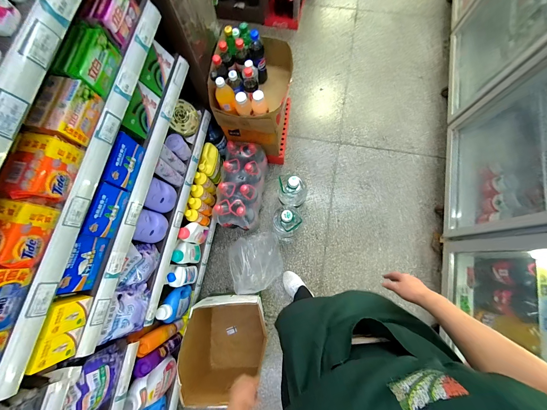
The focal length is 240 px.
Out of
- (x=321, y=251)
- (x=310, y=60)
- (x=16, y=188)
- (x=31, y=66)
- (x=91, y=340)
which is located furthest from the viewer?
(x=310, y=60)

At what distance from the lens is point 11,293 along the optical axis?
411 mm

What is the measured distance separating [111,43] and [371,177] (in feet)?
4.309

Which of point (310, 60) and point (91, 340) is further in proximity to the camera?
point (310, 60)

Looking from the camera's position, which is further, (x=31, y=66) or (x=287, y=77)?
(x=287, y=77)

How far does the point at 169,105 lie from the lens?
74.1cm

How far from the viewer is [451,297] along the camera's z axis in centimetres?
115.4

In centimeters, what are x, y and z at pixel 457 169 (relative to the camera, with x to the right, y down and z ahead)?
(94.1, -18.2, 120.6)

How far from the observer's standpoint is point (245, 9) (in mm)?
1643

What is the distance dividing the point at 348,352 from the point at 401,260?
1.049 metres

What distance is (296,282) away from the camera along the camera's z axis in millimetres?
1268

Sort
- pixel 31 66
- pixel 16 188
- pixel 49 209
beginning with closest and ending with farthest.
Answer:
pixel 31 66 → pixel 16 188 → pixel 49 209

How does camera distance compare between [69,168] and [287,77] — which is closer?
[69,168]

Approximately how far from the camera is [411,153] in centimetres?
145.4

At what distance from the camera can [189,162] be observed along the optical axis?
0.979 meters

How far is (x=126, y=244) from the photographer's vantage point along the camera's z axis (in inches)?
25.56

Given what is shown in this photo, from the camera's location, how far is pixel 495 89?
103.5 cm

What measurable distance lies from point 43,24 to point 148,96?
0.308 m

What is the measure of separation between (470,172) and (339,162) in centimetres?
63.5

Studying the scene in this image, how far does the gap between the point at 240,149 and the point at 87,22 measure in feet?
2.264

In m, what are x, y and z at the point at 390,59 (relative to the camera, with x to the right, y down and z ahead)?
(0.797, -0.985, 1.601)

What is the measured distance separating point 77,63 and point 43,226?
323 millimetres

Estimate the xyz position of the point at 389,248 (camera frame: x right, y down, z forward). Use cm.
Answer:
(65.3, 24.5, 132.7)
